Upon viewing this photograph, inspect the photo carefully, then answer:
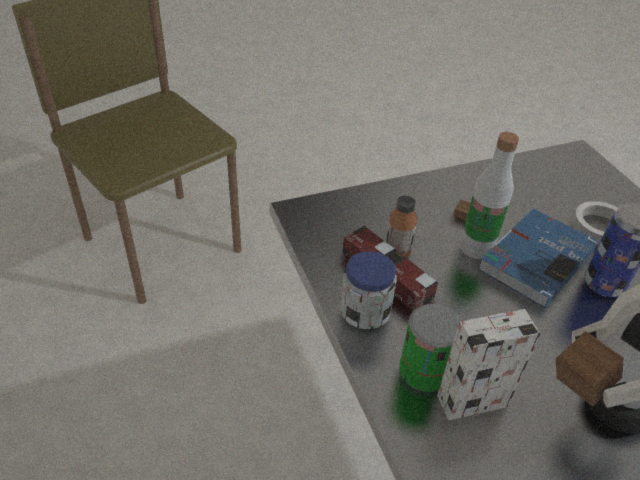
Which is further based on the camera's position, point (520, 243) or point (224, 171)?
point (224, 171)

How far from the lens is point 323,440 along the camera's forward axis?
5.635ft

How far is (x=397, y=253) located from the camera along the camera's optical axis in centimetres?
103.4

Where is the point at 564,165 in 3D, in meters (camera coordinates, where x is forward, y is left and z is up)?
(1.302, -0.506, 0.154)

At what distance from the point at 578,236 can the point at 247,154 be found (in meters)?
1.78

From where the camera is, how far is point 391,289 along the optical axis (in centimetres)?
91.8

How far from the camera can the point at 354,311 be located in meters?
0.94

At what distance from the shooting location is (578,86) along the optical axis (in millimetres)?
3220

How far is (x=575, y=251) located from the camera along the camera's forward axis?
107.5 centimetres

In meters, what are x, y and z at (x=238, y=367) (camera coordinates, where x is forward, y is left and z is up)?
(1.880, 0.243, -0.381)

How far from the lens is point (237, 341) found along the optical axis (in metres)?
1.95

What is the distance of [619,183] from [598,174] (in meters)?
0.04

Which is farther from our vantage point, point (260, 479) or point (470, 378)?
point (260, 479)

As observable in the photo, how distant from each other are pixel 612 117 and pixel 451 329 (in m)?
2.60

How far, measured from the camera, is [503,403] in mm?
863

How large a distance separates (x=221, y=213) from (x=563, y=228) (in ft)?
4.94
